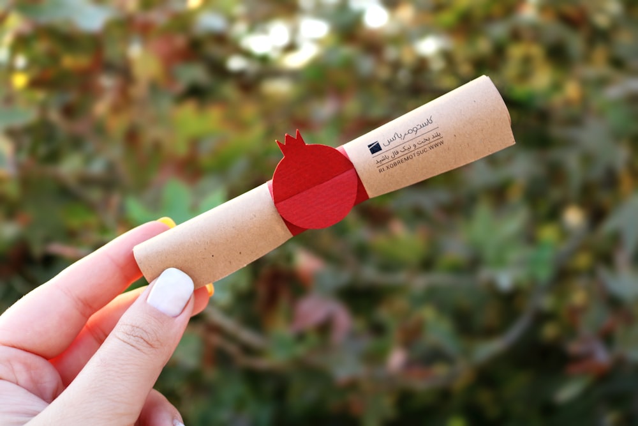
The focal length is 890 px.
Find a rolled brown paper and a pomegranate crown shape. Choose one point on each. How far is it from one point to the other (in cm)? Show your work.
Rolled brown paper: pixel (373, 165), depth ≈ 25.1 cm
Pomegranate crown shape: pixel (313, 184), depth ≈ 25.4 cm
Gap across the image ≈ 1.8 cm
Depth gap = 25.4 - 25.1 = 0.3 cm
Distance = √(gap across the image² + depth gap²) = √(1.8² + 0.3²) = 1.8 cm
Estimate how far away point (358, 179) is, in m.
0.254
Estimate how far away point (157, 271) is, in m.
0.252
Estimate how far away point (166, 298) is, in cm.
25.0
